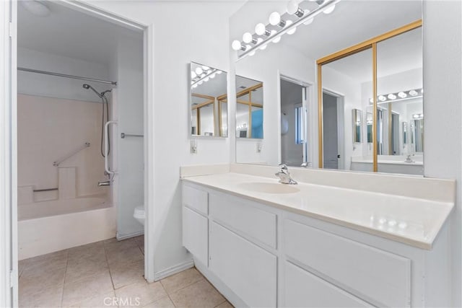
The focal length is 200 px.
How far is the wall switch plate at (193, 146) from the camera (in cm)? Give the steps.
Endpoints: (193, 139), (193, 153)
Physical span ≈ 13.1 cm
Span in pixels = 153 - 139 = 14 px
Depth = focal length × physical span / span in pixels = 200 × 13.1 / 14 = 187.1 cm
